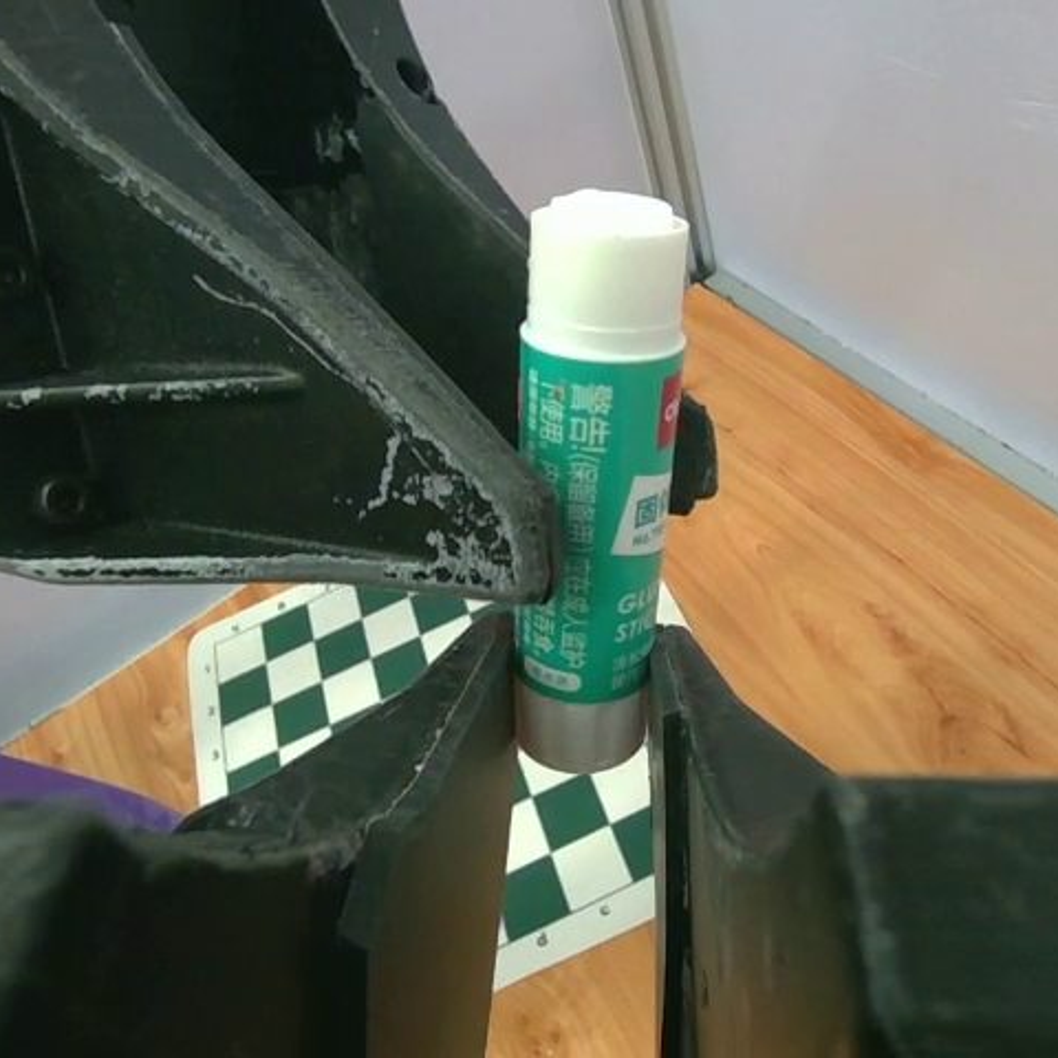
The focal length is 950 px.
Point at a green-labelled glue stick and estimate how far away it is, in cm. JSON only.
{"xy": [607, 258], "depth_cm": 9.9}
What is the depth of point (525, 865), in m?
0.537
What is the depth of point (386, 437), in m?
0.104
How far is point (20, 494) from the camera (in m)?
0.124
